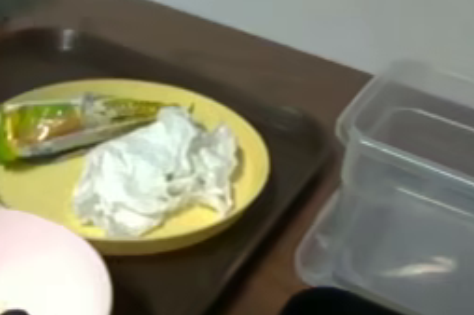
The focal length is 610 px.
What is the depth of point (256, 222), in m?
0.38
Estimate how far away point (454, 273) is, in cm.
34.4
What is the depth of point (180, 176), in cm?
37.4
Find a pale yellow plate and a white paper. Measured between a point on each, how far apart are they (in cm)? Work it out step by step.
Pale yellow plate: pixel (30, 189), depth ≈ 35.9 cm
White paper: pixel (159, 170), depth ≈ 37.1 cm
Offset in the image plane ≈ 7.4 cm
Depth offset = 37.1 − 35.9 = 1.2 cm
Total distance = √(offset in the image plane² + depth offset²) = √(7.4² + 1.2²) = 7.5 cm
